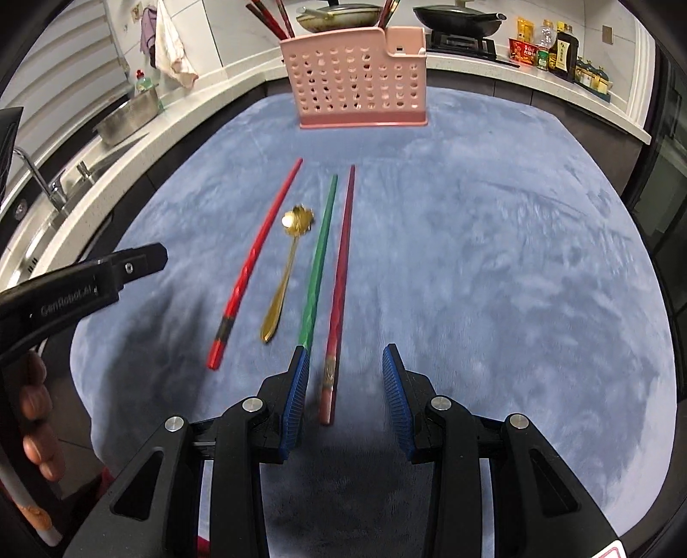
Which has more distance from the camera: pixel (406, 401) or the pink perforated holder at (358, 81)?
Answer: the pink perforated holder at (358, 81)
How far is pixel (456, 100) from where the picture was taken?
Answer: It's about 36.1 centimeters away.
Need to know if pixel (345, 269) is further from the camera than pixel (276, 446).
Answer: Yes
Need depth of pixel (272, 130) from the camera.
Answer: Pixel (272, 130) sits about 36.1 centimeters away.
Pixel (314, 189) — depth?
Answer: Around 25.0 centimeters.
